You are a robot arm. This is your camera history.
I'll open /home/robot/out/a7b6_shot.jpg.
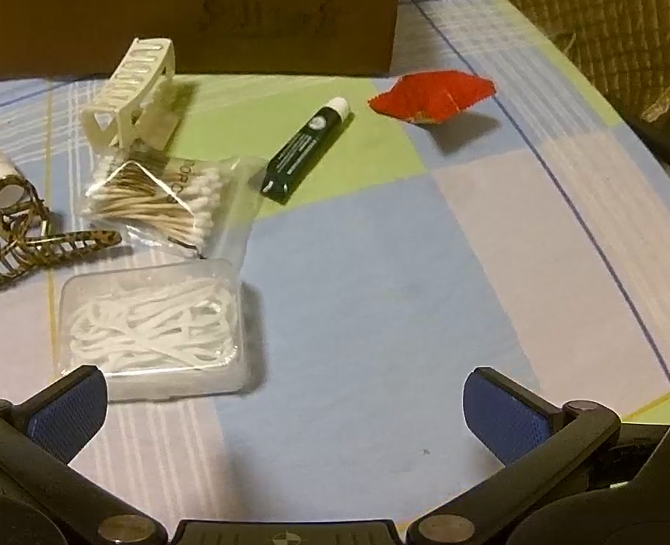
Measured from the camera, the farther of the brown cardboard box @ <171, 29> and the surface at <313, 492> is the brown cardboard box @ <171, 29>.
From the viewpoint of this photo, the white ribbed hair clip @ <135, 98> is 27.3 cm away.
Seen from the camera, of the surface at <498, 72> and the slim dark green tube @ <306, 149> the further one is the surface at <498, 72>.
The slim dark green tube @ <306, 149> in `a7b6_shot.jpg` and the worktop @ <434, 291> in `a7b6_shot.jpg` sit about 10.6 cm from each other.
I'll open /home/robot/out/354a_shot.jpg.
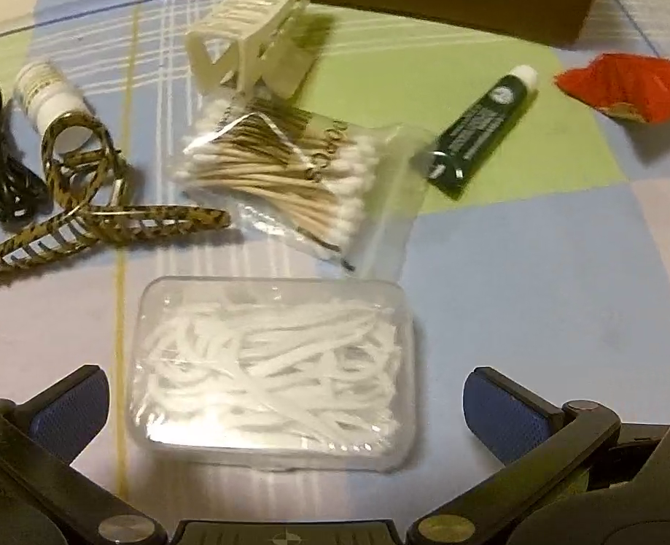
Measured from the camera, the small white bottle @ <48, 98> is 20.5 cm away.
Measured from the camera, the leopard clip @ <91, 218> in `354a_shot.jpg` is 18.7 cm away.
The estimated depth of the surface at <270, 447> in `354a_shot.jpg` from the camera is 15.1 cm.
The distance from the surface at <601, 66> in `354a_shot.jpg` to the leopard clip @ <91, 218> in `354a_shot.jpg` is 23.5 cm.
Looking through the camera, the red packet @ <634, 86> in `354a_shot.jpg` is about 20.7 cm away.
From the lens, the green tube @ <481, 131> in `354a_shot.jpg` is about 21.5 cm away.
